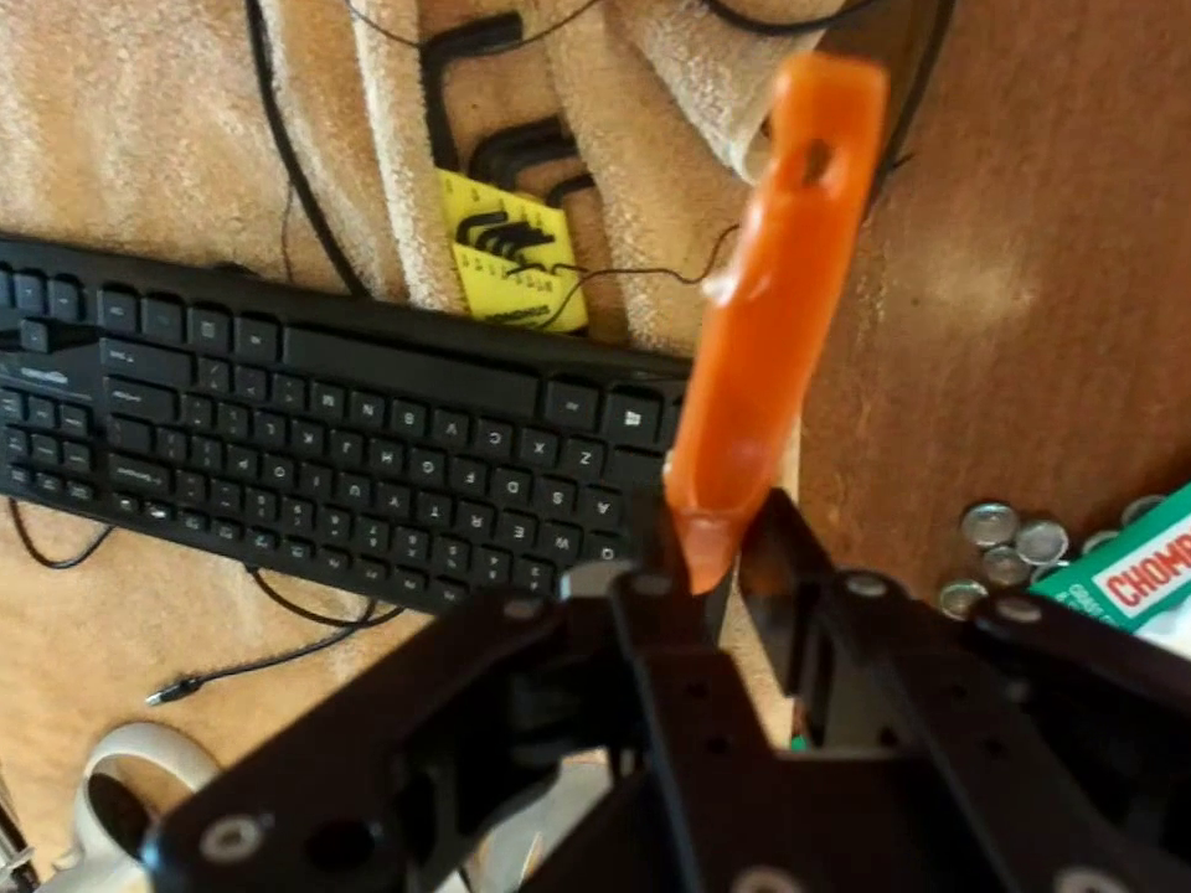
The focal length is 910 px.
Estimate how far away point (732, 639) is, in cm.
40.5
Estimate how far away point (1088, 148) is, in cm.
30.6
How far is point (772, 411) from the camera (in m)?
0.14
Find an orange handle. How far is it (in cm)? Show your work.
Pixel: (788, 261)
Edge pixels: (707, 303), (823, 342)
Size in the image = √((823 - 707)² + (342 - 303)²) = 122 px
True size ≈ 1.7 cm
Distance = focal length × true size / size in the image = 910 × 1.7 / 122 = 12.7 cm
